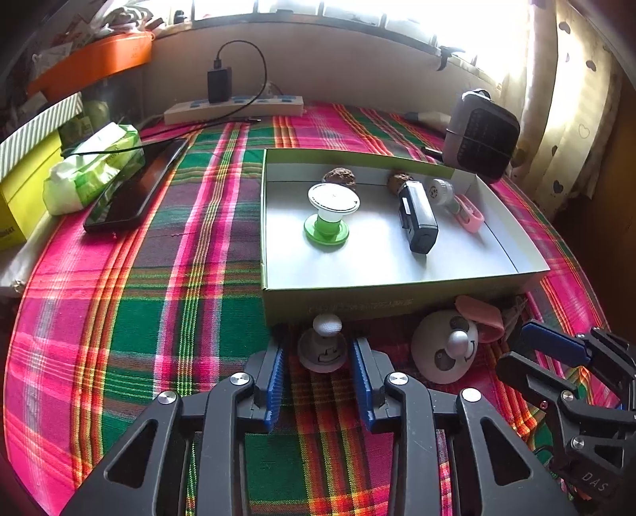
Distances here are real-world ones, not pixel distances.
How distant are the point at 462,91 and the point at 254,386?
73.6cm

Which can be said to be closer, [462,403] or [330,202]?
[462,403]

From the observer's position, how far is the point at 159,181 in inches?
7.37

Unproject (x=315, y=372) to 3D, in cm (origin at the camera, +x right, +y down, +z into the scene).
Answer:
(-0.1, 5.3, 11.8)

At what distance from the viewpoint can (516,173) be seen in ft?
1.254

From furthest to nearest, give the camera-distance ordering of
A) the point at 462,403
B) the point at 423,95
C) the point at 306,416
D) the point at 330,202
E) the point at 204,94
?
1. the point at 423,95
2. the point at 204,94
3. the point at 330,202
4. the point at 306,416
5. the point at 462,403

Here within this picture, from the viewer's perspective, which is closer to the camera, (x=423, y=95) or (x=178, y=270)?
(x=178, y=270)

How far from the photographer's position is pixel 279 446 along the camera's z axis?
0.092m

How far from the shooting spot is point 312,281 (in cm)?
15.0

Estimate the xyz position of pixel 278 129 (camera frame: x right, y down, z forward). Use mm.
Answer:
(-56, -201, 306)

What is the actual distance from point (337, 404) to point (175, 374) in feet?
0.282

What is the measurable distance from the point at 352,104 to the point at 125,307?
1.874 ft

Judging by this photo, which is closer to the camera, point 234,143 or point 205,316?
point 205,316

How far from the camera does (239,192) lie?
0.203m

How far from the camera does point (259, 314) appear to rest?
13.5cm

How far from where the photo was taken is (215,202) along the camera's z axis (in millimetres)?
190

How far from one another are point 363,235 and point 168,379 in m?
0.162

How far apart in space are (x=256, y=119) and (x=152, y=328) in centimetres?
34.7

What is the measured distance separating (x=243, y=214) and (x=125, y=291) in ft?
0.354

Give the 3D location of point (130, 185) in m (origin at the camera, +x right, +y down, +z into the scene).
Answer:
(-0.191, -0.086, 0.185)

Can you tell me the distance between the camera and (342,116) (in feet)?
1.319

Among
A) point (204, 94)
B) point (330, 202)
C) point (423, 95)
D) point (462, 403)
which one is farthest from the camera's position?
point (423, 95)

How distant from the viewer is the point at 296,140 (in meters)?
0.284
